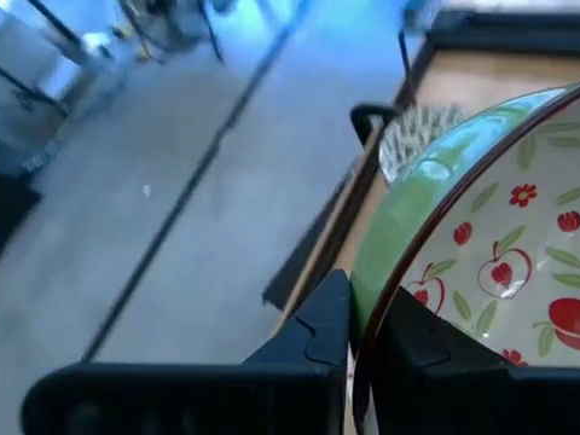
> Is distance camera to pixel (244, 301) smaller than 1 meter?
No.
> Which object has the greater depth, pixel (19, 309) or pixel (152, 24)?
pixel (152, 24)
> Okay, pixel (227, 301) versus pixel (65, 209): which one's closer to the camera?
It looks like pixel (227, 301) is nearer.
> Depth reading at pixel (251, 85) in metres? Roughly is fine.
Somewhere near 2.2 meters.
